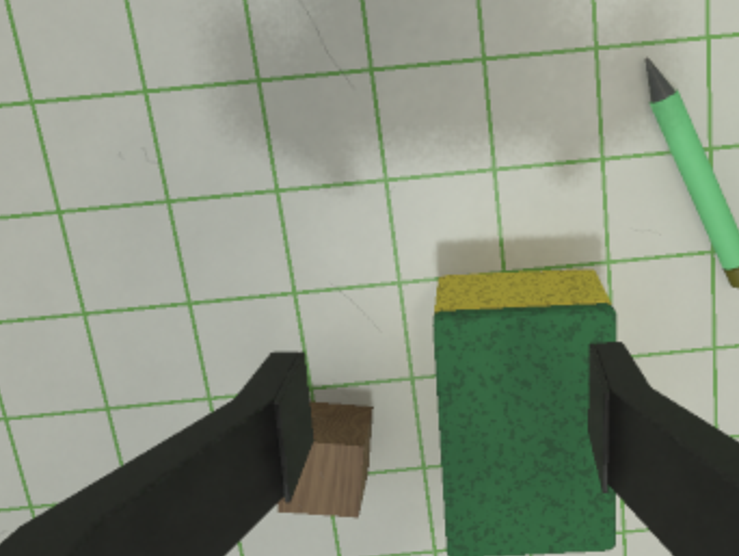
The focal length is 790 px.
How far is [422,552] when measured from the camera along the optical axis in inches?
12.40

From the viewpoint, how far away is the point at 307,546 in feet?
1.048

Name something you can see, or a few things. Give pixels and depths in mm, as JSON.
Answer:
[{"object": "pen", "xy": [699, 178], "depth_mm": 245}, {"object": "sponge", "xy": [519, 412], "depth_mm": 246}, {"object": "block", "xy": [333, 461], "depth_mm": 274}]

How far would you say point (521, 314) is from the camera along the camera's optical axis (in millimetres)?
236

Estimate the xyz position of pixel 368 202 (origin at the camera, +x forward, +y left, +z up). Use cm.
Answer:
(27.2, 0.0, 2.6)

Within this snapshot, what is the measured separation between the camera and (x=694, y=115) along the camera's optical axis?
0.814ft

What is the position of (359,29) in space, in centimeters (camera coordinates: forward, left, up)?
(25.3, 0.3, 8.0)

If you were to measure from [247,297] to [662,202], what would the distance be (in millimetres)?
149

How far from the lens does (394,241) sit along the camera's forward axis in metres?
0.275

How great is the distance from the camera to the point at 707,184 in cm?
24.5

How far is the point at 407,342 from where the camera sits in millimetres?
287

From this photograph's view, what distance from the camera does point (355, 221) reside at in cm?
27.5
